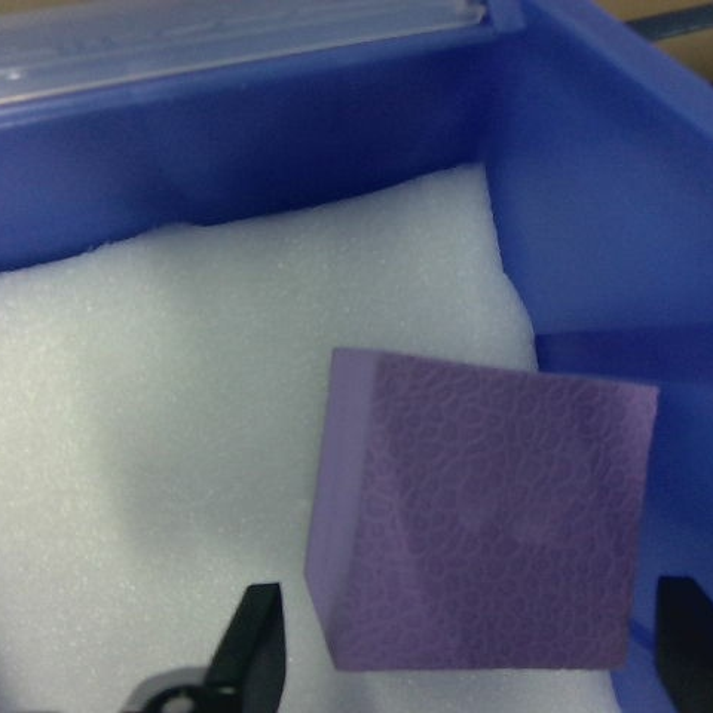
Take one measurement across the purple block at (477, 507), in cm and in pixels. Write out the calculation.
Physical size ≈ 5.9 cm
Edges: (458, 669), (495, 368)
Apparent size = √((495 − 458)² + (669 − 368)²) = 303 px
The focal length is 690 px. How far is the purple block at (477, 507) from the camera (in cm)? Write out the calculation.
Distance = focal length × physical size / apparent size = 690 × 5.9 / 303 = 13.4 cm
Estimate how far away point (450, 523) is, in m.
0.132
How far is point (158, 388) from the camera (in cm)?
17.6
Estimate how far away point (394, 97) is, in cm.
16.4
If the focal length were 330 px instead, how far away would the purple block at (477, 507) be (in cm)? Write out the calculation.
Distance = focal length × physical size / apparent size = 330 × 5.9 / 303 = 6.4 cm
